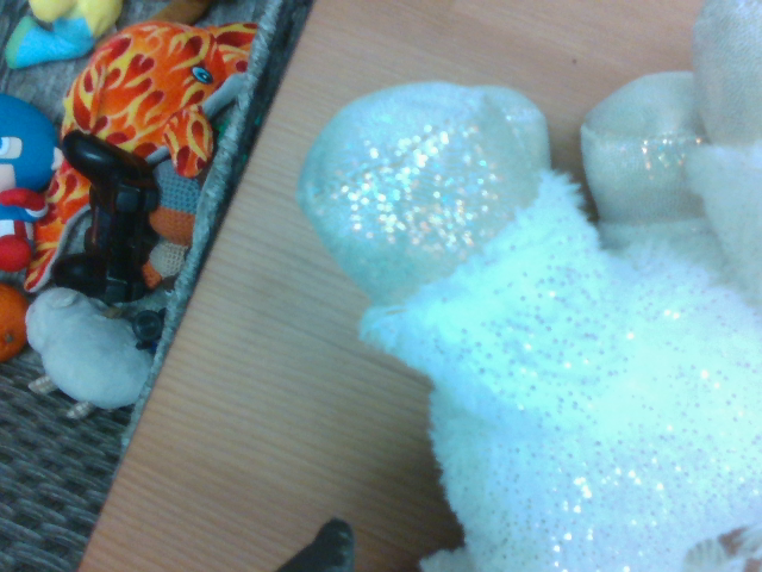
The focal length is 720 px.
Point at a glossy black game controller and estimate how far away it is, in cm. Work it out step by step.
Pixel: (117, 209)
Edge pixels: (102, 300), (113, 145)
Apparent size = √((113 - 102)² + (300 - 145)²) = 155 px
Physical size ≈ 13.3 cm
Depth = focal length · physical size / apparent size = 720 · 13.3 / 155 = 61.8 cm
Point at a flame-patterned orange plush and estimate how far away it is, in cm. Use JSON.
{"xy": [149, 89], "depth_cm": 57.8}
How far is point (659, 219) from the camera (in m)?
0.162
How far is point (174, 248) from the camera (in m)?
0.631
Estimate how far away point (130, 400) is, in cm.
62.2
